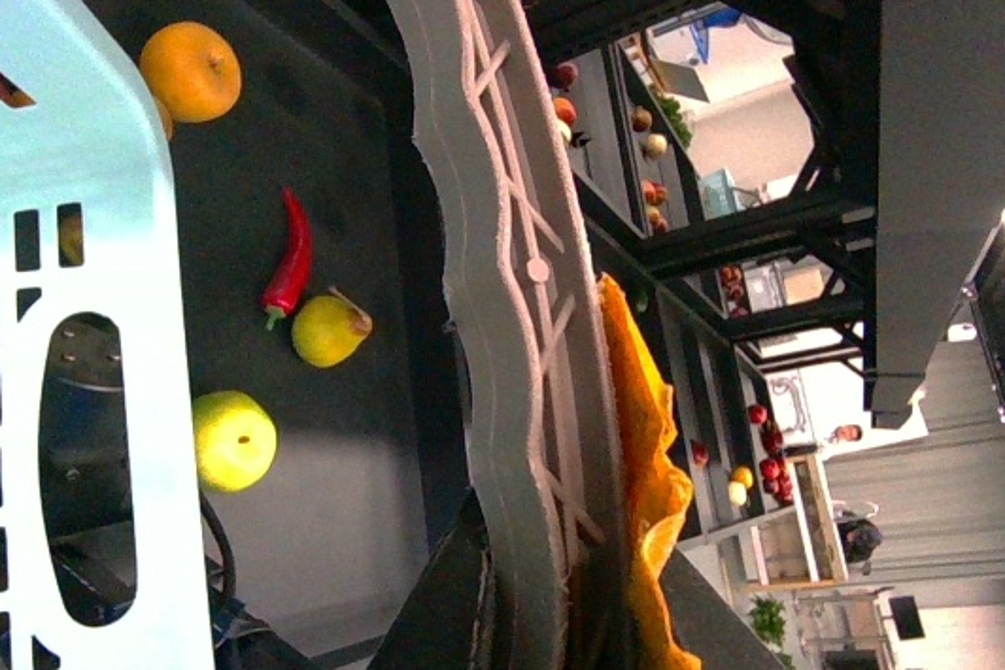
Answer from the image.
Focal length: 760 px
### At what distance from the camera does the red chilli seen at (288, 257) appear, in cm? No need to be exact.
75

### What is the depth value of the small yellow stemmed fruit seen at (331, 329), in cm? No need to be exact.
73

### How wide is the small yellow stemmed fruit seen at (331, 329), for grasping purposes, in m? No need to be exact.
0.07

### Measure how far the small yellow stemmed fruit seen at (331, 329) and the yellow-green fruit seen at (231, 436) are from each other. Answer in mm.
186

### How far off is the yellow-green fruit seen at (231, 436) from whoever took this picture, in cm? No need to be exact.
57

